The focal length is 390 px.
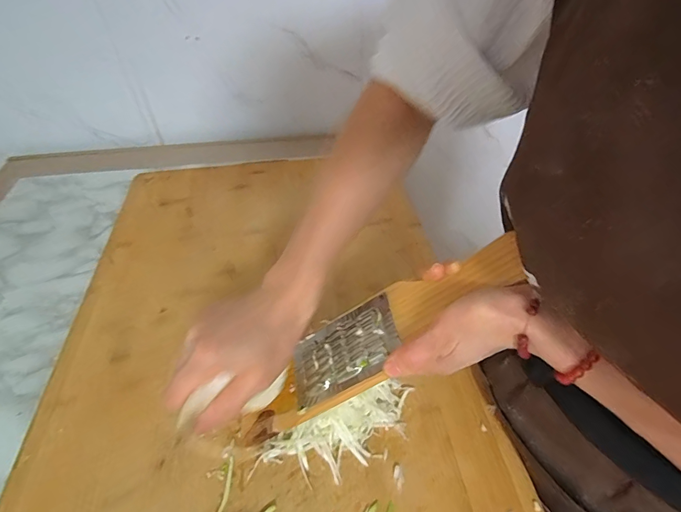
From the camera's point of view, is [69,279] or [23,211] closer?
[69,279]

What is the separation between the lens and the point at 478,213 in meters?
0.79

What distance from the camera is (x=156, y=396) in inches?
15.23

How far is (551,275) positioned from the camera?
0.659 ft

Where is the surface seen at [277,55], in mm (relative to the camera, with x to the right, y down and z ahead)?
(-113, -357, 703)

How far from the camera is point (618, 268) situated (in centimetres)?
16.2

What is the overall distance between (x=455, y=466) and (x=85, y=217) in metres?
0.62

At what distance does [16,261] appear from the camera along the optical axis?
54.9cm

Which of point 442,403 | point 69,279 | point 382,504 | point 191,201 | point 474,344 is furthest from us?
point 191,201

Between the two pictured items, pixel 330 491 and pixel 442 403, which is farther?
pixel 442 403

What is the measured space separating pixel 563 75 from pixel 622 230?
8.0 cm

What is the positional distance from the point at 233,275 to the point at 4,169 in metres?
0.57

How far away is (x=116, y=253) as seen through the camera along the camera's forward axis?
533 mm

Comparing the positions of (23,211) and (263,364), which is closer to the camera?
(263,364)

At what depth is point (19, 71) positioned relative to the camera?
0.70 meters

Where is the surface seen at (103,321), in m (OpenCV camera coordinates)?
(-0.272, 0.075, 0.452)

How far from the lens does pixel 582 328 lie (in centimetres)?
19.3

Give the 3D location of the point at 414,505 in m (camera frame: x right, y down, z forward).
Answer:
(0.060, 0.203, 0.321)

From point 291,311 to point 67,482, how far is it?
0.25 meters

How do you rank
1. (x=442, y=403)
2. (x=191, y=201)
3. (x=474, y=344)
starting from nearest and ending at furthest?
1. (x=474, y=344)
2. (x=442, y=403)
3. (x=191, y=201)

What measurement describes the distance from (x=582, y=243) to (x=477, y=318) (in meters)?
0.09

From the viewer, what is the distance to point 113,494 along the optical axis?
32.7 centimetres
